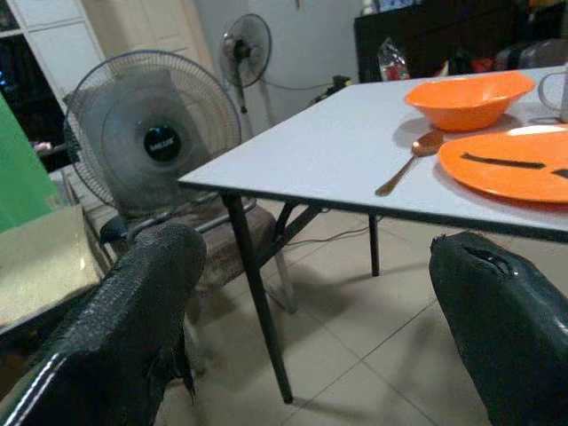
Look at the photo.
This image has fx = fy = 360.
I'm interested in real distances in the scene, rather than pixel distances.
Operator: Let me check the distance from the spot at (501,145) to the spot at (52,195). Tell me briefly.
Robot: Best guess: 0.743 meters.
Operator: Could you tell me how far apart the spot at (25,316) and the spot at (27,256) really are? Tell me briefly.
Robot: roughly 0.179 meters
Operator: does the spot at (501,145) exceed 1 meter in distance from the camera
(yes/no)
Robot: no
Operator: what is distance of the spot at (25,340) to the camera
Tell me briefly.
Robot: Roughly 0.387 meters from the viewpoint.
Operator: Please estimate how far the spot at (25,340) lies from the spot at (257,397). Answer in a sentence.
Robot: I get 0.718 meters.
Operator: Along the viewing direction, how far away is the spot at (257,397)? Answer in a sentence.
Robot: The depth is 0.974 meters.
